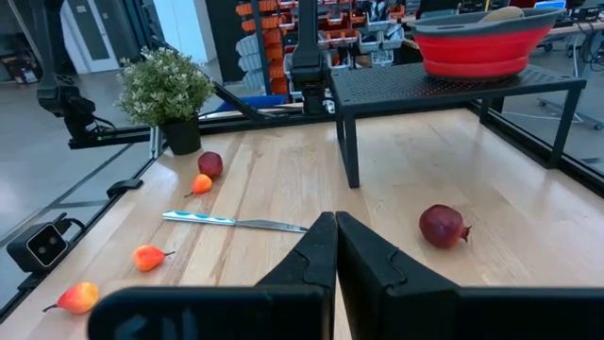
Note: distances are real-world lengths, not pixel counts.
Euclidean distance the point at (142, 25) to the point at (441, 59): 59.8 centimeters.
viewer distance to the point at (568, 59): 369.5 centimeters.
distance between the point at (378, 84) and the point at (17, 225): 268.8 centimeters.
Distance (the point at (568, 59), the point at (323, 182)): 474.5 centimeters.
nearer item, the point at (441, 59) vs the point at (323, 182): The point at (441, 59).
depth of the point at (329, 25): 230.8 centimeters.
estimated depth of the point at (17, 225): 208.0 centimeters.
